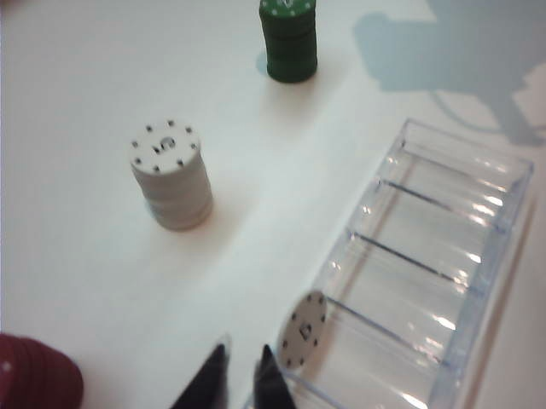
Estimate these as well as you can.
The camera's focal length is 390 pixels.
How far into the scene is the box at (444, 214), counting from the camera? Roughly is fine.
23 centimeters.
Going by depth from the camera, is the chip at (304, 330) the nearer one relative to pixel (37, 192)?
Yep
Ranking pixel (298, 240) and pixel (23, 152) by distance from the camera, which comes out farther?
That's pixel (23, 152).
What's the depth to pixel (445, 154)? Roughly is fine.
I'd say 25 centimeters.
How far does pixel (25, 126) lie from the point of view of this shot? Roughly is fine.
It's roughly 30 centimeters from the lens.
How far away from the viewer does pixel (106, 169) sit? Roughly is fine.
It's about 27 centimeters away.
